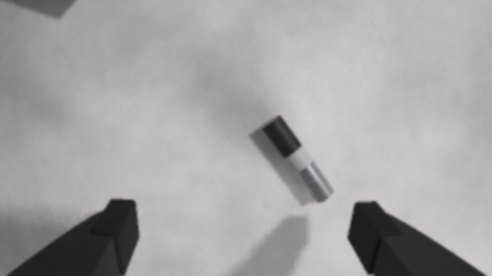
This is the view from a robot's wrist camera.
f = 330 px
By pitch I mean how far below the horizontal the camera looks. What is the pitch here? 81°.
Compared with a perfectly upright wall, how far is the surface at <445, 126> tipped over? 90°.
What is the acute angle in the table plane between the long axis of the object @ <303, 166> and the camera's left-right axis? 53°.
